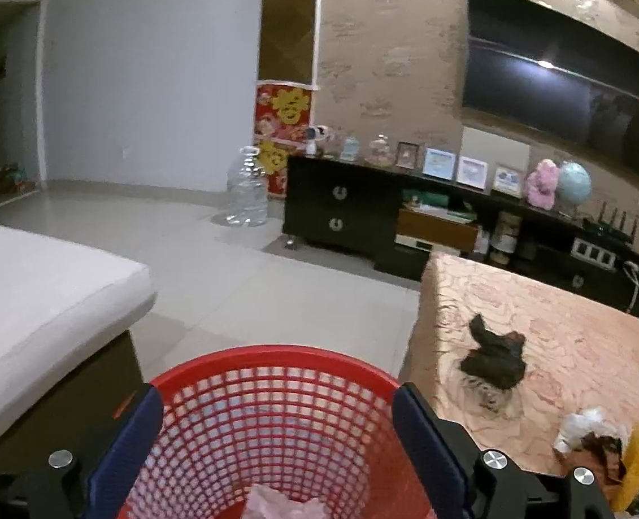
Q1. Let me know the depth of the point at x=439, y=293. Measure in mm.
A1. 531mm

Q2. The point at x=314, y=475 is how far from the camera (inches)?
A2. 10.9in

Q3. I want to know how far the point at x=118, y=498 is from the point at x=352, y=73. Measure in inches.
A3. 76.0in

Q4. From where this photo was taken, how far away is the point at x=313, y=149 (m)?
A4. 1.533m

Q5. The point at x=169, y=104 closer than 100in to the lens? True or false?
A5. True

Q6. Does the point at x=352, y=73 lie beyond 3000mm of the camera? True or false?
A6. False

